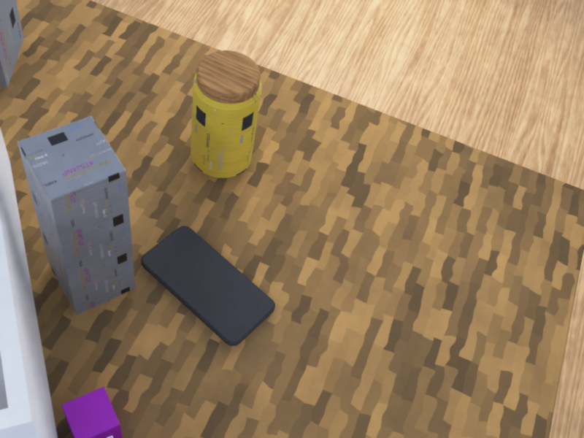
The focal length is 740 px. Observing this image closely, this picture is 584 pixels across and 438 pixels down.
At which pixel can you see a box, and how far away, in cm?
(82, 211), 63.8 cm

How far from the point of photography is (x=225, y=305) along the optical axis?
793 mm

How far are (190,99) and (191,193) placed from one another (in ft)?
0.488

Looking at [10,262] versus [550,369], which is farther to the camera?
[550,369]

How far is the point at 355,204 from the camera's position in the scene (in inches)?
35.51

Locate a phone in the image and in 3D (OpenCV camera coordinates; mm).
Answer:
(208, 285), at (-90, 72, 803)

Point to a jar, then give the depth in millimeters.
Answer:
(225, 113), 796 millimeters

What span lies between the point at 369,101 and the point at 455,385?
4.053 feet

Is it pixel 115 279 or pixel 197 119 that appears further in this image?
pixel 197 119

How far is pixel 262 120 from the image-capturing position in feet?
3.143

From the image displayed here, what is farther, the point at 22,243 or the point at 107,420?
the point at 22,243

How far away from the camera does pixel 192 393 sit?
0.742 meters

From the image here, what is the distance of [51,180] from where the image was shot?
61.3 cm

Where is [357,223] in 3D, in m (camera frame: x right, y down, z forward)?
(0.078, 0.005, 0.887)

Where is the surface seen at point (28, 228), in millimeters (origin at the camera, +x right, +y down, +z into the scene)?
(-292, 10, 823)

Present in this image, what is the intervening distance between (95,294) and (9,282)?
220 mm

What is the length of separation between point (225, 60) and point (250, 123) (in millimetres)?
74

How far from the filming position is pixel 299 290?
32.49 inches

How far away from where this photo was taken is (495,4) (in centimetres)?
222.2

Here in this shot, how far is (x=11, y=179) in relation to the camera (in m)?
0.820
